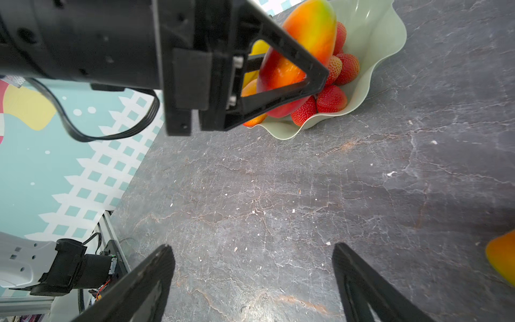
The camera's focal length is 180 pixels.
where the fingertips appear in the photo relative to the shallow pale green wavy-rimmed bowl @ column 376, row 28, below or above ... below
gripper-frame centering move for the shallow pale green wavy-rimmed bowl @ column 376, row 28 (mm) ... 150 to the right, 120 up
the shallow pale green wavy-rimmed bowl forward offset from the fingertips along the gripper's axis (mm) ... 202
